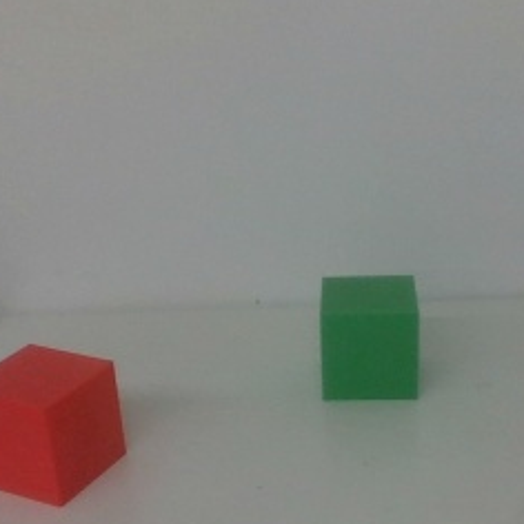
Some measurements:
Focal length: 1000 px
When the red cube @ (43,420) and the green cube @ (367,305) are slid together sideways, which edge of the red cube @ (43,420) makes contact, left or right?
A. right
B. left
A
Which way, left or right, should you tell someone standing in front of the camera and facing it to turn so the green cube @ (367,305) is straight ahead?
A. right
B. left
B
